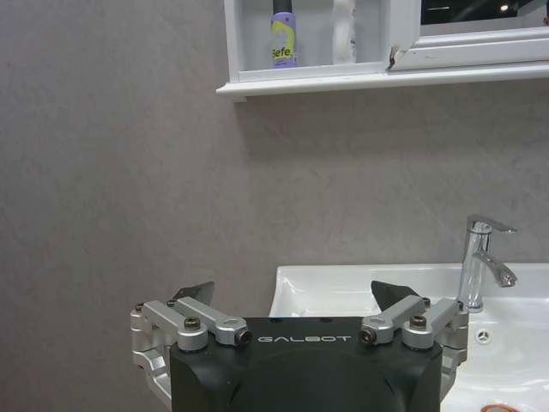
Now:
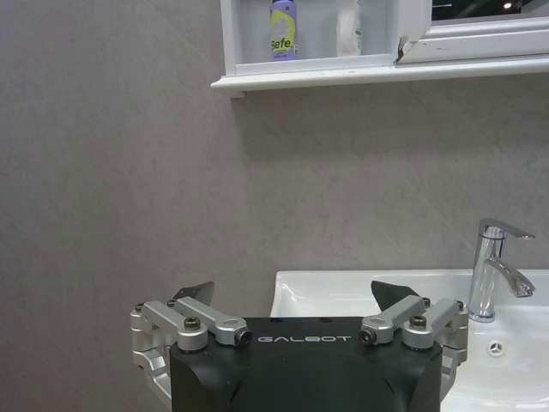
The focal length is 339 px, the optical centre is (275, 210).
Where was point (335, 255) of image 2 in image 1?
[333, 250]
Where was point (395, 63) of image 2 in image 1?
[388, 70]
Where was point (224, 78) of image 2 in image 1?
[228, 84]
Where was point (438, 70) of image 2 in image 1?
[427, 77]
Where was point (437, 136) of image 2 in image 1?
[428, 138]
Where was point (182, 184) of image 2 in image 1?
[187, 184]
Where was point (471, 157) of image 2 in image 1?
[460, 157]
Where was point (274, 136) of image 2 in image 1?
[274, 138]
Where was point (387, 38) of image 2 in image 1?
[380, 47]
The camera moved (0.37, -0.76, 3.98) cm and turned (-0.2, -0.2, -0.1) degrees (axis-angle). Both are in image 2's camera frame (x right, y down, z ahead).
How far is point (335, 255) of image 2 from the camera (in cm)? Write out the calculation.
In image 1: (333, 250)
Lens distortion: small
Corrected for the turn = (333, 250) rotated by (0.2, 0.2, 0.1) degrees = (334, 249)
Shift in y = 249 − 255 = -6 px, too small to triangulate
Depth by eye ≈ 71.5 cm
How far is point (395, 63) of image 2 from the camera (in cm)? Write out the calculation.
In image 1: (388, 70)
Lens distortion: small
Corrected for the turn = (388, 70) rotated by (0.2, 0.2, 0.1) degrees = (390, 69)
Shift in y = 69 − 63 = 6 px, too small to triangulate
Depth by eye ≈ 52.0 cm
